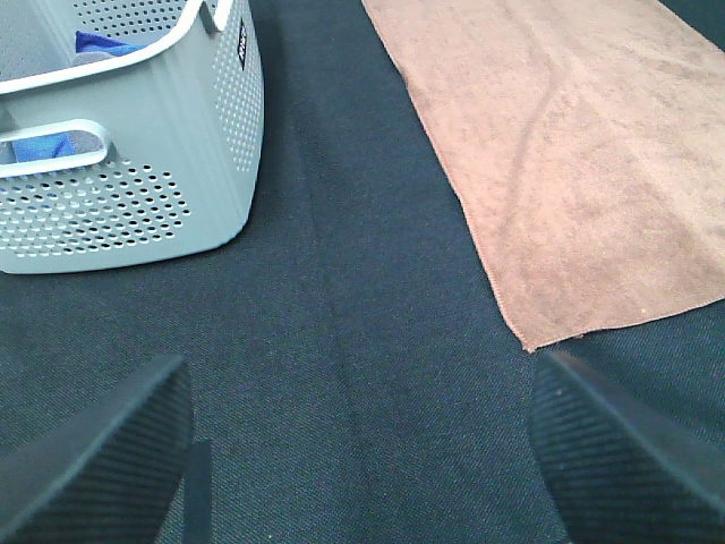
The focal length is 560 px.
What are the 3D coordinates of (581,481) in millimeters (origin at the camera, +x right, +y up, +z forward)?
(39, -41, 98)

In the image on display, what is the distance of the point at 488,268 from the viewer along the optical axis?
0.436 metres

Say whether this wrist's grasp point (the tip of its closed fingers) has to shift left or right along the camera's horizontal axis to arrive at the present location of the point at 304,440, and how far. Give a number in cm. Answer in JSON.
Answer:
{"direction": "left", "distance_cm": 3.6}

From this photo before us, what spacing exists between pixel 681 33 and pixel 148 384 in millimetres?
691

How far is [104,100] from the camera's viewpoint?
343 mm

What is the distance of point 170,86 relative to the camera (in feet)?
1.166

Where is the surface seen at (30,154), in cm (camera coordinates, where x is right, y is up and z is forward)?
(-22.1, 6.2, 37.8)

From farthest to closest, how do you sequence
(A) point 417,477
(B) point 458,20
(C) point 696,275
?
(B) point 458,20 > (C) point 696,275 > (A) point 417,477

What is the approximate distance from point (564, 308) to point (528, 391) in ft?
0.240

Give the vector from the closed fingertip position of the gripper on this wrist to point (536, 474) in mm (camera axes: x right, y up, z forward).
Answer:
(105, -104, 216)

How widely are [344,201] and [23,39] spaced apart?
0.380m

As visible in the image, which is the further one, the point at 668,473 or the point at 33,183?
the point at 33,183

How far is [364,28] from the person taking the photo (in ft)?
2.256

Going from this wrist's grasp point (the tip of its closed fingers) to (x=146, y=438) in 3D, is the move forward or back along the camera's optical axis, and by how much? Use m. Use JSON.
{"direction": "back", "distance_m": 0.024}

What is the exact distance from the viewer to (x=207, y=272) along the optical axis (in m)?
0.464

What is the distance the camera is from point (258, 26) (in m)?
0.718

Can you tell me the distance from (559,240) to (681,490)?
1.301 feet

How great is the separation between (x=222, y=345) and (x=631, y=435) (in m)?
0.365

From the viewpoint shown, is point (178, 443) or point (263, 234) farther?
point (263, 234)

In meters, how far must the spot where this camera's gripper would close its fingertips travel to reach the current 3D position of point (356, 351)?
0.284

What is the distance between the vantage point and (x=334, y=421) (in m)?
0.370

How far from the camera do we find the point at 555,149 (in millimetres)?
514

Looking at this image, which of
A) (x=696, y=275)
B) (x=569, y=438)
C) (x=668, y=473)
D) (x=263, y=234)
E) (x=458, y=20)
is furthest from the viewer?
(x=458, y=20)

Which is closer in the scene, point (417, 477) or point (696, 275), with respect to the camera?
point (417, 477)

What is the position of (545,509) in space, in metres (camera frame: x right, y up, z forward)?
(0.106, -0.150, 0.323)

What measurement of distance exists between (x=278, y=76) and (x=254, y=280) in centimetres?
29.1

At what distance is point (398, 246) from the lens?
461 millimetres
